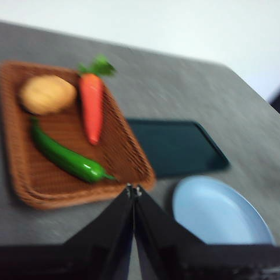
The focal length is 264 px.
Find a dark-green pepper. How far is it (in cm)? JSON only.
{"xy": [66, 157], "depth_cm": 38.4}
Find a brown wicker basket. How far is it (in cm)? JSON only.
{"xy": [16, 169], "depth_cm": 31.0}
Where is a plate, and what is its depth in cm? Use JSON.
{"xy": [217, 212], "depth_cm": 49.4}
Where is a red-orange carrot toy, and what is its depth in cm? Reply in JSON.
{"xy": [91, 106], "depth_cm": 47.6}
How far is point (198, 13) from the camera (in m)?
0.899
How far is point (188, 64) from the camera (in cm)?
100.3
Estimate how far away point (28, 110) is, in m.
0.440
